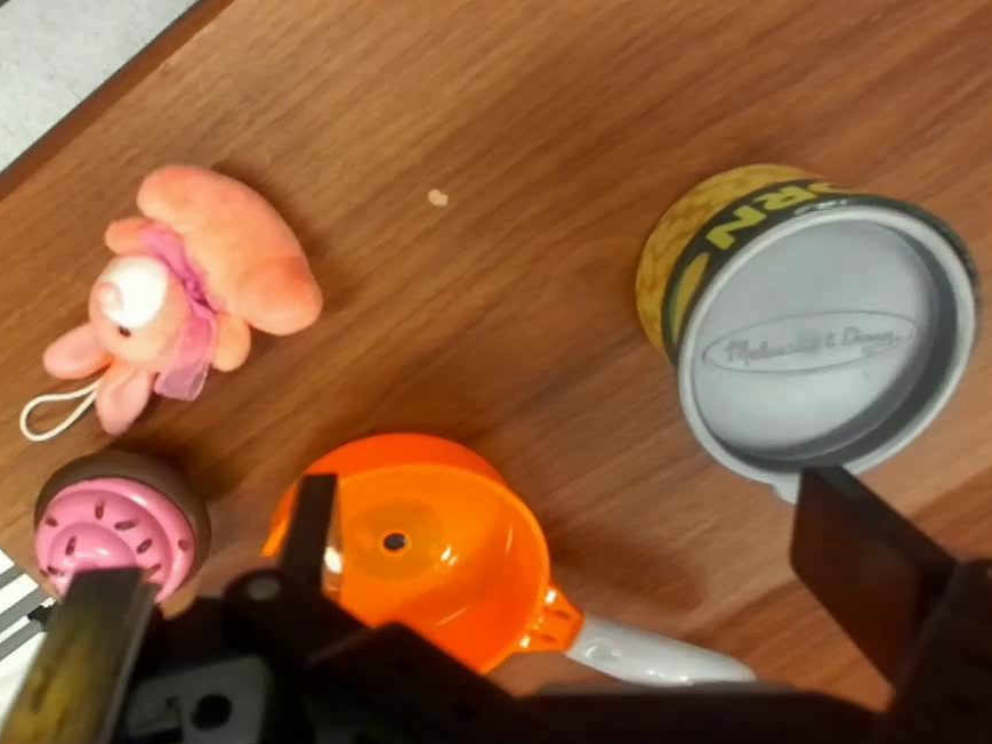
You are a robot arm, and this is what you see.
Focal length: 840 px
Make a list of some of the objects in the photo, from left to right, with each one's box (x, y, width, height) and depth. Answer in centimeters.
1. pink plush squirrel toy: [21, 165, 301, 277], 21.3 cm
2. pink toy donut: [34, 451, 177, 150], 22.9 cm
3. orange toy pan: [306, 434, 446, 251], 27.2 cm
4. can with gray lid: [636, 165, 342, 335], 18.9 cm

